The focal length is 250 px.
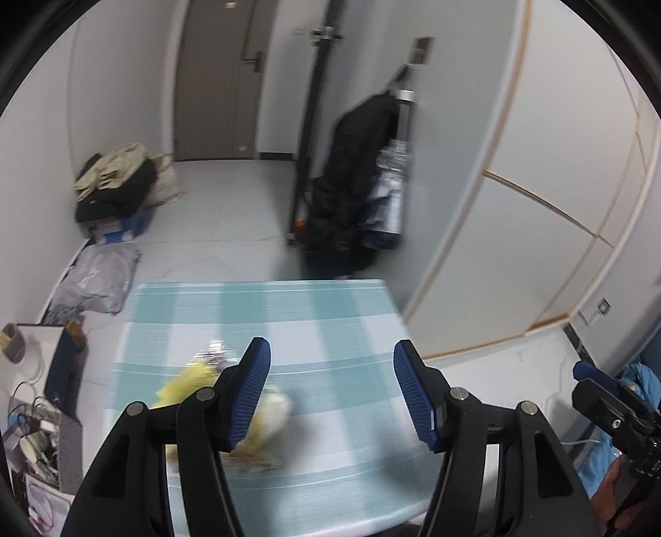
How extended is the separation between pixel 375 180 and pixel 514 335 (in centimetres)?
89.4

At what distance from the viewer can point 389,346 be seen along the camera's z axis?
359mm

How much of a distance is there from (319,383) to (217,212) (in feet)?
4.368

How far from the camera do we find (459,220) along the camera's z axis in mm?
361

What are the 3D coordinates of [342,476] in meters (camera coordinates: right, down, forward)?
(0.014, 0.212, 0.218)

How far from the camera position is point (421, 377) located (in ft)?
0.283

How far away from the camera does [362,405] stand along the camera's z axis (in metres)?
0.287

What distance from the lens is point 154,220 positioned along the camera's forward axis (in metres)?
1.172

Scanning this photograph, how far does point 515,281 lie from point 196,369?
714 mm

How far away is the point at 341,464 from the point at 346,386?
0.102 meters

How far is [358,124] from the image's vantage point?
421 millimetres

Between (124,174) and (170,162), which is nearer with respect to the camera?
(124,174)

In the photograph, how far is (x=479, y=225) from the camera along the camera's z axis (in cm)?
37.8

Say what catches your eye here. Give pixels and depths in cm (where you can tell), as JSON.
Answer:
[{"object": "box", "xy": [118, 231], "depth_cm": 94.8}, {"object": "brown door", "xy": [219, 77], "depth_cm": 152.9}, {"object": "grey plastic bag", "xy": [98, 277]}]

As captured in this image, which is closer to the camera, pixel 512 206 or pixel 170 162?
pixel 512 206

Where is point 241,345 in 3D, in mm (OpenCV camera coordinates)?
(-117, 85, 318)

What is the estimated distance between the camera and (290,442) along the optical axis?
0.239 m

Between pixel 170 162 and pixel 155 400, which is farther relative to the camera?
pixel 170 162
